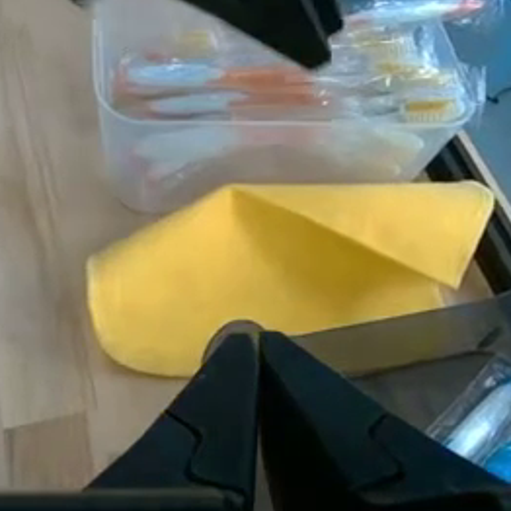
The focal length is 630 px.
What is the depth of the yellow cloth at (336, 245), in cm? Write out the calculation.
Physical span ≈ 21.5 cm
Opposite edges: (90, 313), (493, 202)
Apparent span = √((493 − 90)² + (313 − 202)²) = 418 px
Distance from the camera = focal length × physical span ÷ apparent span = 630 × 21.5 ÷ 418 = 32.4 cm
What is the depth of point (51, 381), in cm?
30.3
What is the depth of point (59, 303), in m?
0.326
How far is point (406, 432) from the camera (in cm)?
6.9
